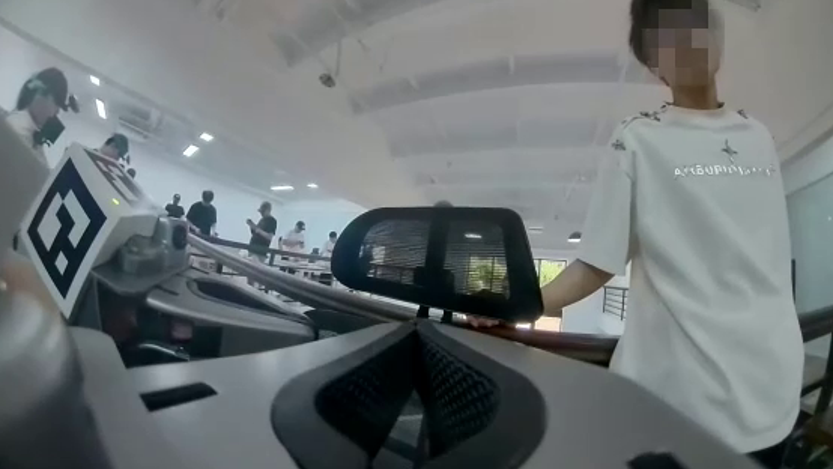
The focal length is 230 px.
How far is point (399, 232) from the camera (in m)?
0.426
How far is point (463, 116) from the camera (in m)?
3.799
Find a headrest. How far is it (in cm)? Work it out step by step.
Pixel: (435, 259)
Edges: (435, 307), (441, 205)
Span in pixels = √((441 − 435)² + (307 − 205)²) = 102 px
Real span ≈ 18.2 cm
Depth = focal length × real span / span in pixels = 230 × 18.2 / 102 = 41.0 cm
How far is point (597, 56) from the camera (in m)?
2.114
